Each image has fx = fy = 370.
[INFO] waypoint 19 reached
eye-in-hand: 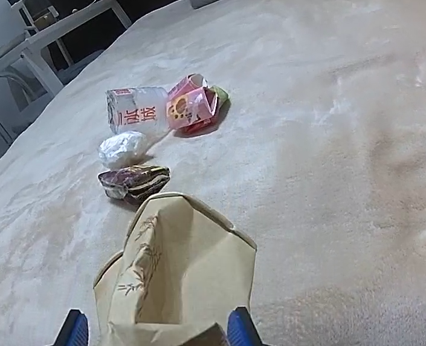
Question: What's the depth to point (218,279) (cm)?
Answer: 13.6

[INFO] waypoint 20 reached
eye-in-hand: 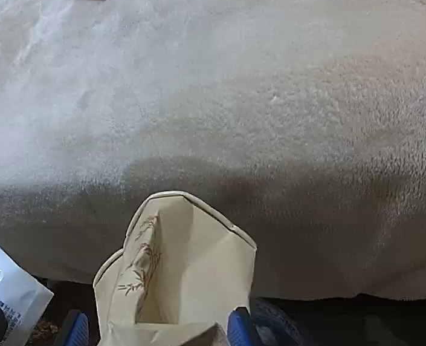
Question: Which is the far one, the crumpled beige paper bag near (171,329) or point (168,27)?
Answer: point (168,27)

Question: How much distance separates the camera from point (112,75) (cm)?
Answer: 22.3

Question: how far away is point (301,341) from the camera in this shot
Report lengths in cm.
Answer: 39.8

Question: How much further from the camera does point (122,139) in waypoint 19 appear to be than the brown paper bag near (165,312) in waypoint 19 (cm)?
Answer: 30.2

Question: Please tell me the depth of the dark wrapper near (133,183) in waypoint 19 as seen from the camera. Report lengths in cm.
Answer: 35.0

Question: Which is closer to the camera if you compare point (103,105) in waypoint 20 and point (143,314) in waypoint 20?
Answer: point (143,314) in waypoint 20

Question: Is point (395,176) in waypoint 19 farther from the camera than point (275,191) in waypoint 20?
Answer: yes

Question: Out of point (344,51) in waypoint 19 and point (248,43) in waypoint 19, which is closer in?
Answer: point (344,51) in waypoint 19

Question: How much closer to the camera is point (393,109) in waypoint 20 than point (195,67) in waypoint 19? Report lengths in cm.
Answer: 49.3

